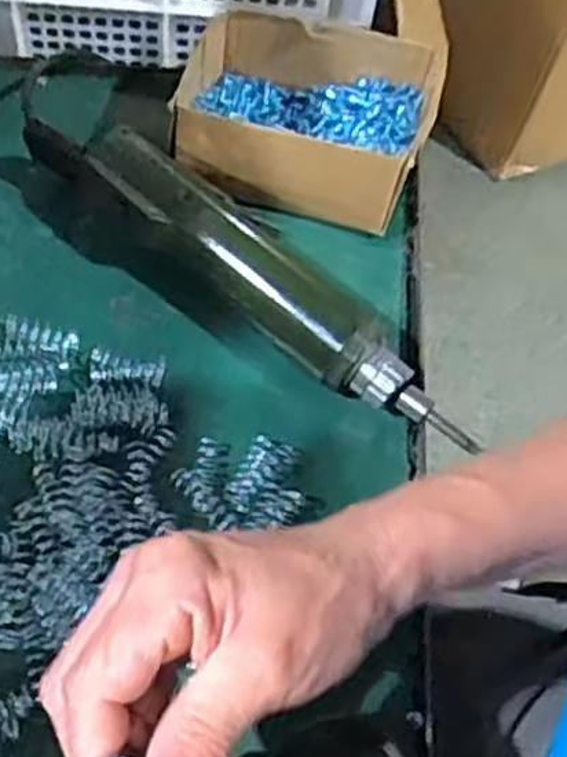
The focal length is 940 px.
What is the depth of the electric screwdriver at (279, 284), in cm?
48.9
